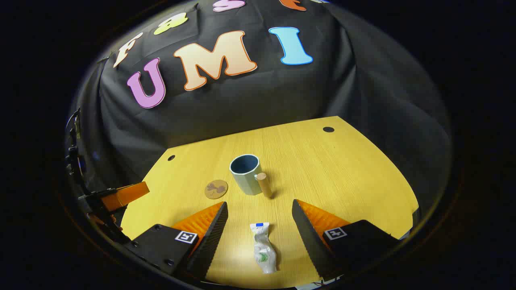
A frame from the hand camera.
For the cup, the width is 6.8 centimetres.
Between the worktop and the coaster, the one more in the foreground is the worktop.
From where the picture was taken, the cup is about 30.1 centimetres away.
